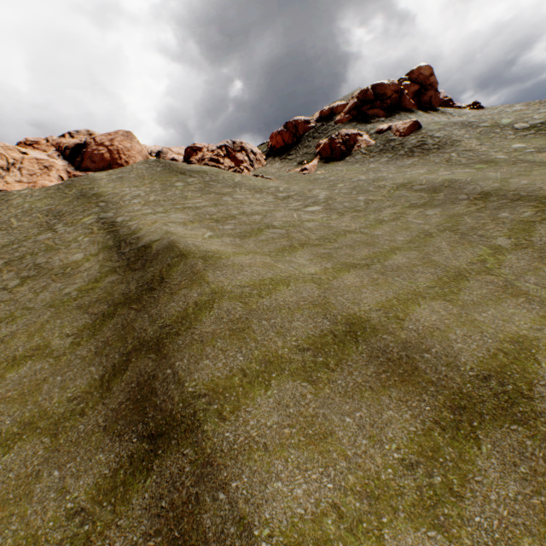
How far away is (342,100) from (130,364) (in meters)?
51.1

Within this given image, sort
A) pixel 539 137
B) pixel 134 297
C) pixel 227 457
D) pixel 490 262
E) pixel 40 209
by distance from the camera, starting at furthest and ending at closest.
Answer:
pixel 539 137, pixel 40 209, pixel 490 262, pixel 134 297, pixel 227 457

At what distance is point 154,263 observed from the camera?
12.4 metres

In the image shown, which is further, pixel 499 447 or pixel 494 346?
pixel 494 346

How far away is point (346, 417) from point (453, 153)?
29328mm

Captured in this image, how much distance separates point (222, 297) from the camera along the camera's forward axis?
9414 millimetres

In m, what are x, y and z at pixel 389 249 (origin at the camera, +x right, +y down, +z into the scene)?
(5.83, -1.17, 13.66)

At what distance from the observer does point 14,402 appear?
8109 mm

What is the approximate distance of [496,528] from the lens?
4.72 m

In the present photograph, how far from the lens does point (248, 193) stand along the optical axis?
24891mm

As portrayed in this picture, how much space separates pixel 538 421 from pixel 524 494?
5.34 feet

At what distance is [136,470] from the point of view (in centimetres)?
579

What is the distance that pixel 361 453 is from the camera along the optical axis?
5766 mm

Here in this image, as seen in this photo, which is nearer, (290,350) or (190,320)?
(290,350)

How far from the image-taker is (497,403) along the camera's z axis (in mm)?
6332

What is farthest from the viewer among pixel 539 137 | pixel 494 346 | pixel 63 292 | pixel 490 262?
pixel 539 137

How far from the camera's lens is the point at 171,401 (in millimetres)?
6648

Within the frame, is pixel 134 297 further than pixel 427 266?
No

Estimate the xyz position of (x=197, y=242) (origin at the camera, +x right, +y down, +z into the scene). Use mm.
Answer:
(-3716, -1491, 13438)

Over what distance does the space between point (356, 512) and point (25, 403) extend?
9318 mm

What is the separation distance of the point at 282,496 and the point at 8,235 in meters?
24.4

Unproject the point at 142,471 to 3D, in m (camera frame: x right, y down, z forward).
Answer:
(-2.73, 4.16, 5.72)

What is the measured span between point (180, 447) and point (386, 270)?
9.94 m
